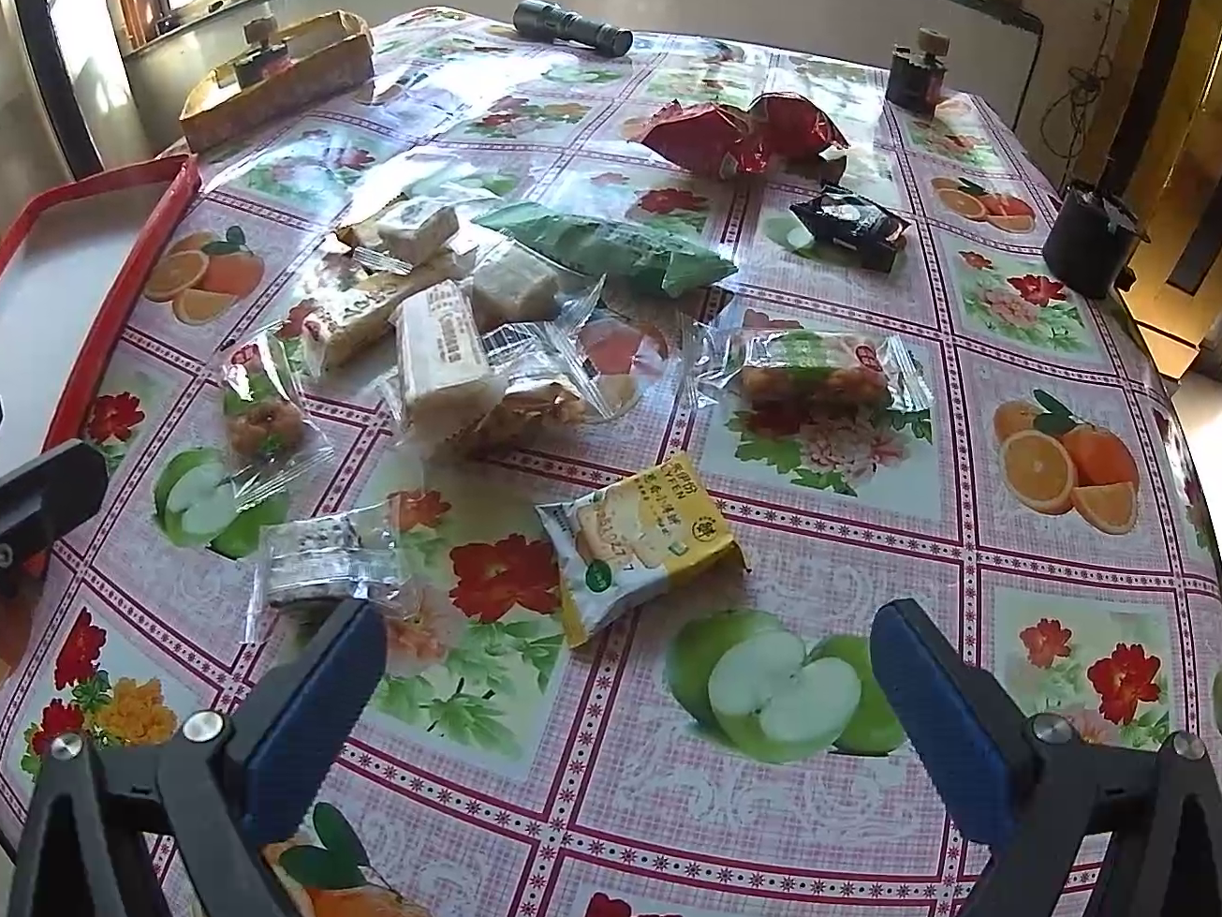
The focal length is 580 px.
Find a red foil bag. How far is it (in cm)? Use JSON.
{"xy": [713, 140], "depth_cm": 31.8}
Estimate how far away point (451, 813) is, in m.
0.14
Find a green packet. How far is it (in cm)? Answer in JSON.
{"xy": [655, 262], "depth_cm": 25.3}
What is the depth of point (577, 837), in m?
0.14
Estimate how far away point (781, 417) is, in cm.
23.0
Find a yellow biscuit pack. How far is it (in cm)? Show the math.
Pixel: (644, 533)
Edges: (561, 574), (714, 503)
Apparent size = sqrt((714 - 561)^2 + (574 - 503)^2) = 169 px
True size ≈ 5.5 cm
Depth = focal length * true size / apparent size = 580 * 5.5 / 169 = 18.9 cm
